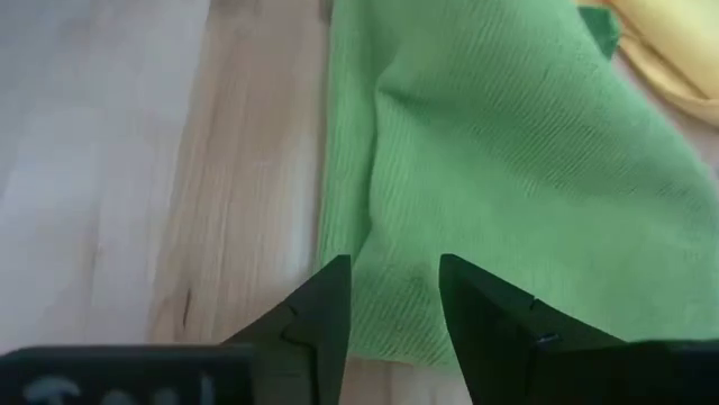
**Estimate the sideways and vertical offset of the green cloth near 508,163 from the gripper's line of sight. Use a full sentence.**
Centering the claw on the green cloth near 508,163 means moving it 1.9 inches to the right and 0.8 inches up.

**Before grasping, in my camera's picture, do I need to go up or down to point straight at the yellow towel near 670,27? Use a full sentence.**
In the gripper's camera frame, the direction toward the yellow towel near 670,27 is up.

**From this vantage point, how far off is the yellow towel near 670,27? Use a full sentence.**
From where the picture was taken, the yellow towel near 670,27 is about 8.6 inches away.

